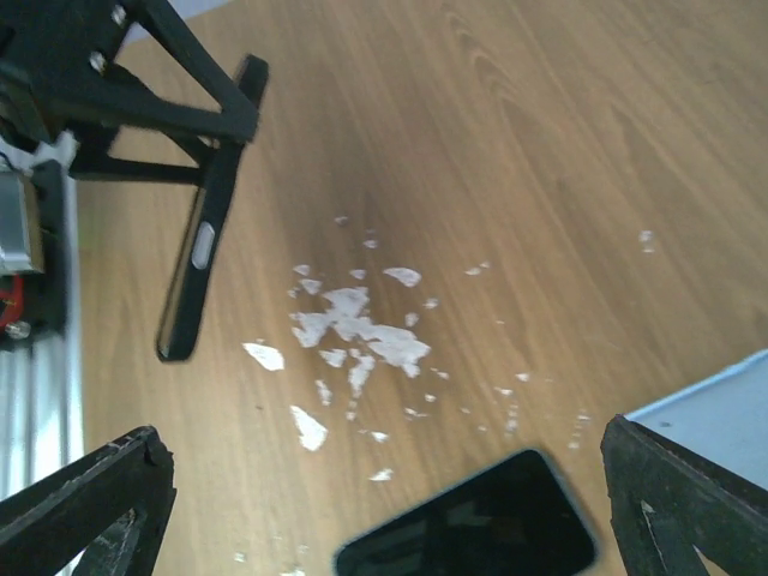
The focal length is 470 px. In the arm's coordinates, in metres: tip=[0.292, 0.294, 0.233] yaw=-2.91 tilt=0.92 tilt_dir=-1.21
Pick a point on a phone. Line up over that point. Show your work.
Phone: pixel (510, 521)
Going straight down, the gripper lands at: (449, 493)
Offset right in the picture ~ 0.034 m
Offset up in the picture ~ -0.015 m
Picture right, in the arm's axes = (cos(yaw), sin(yaw)) = (cos(-2.91), sin(-2.91)) = (-0.973, -0.230)
Picture up, in the arm's axes = (-sin(yaw), cos(yaw)) = (0.230, -0.973)
Move = offset right * picture right + offset up * picture up = 0.034 * (-0.973, -0.230) + (-0.015) * (0.230, -0.973) = (-0.037, 0.007) m
Target = tip + move = (0.292, 0.294) + (-0.037, 0.007) = (0.255, 0.301) m
Distance to move = sqrt((-0.037)**2 + 0.007**2) = 0.038 m
Lined up already (within 0.02 m)? 0.038 >= 0.02, so no
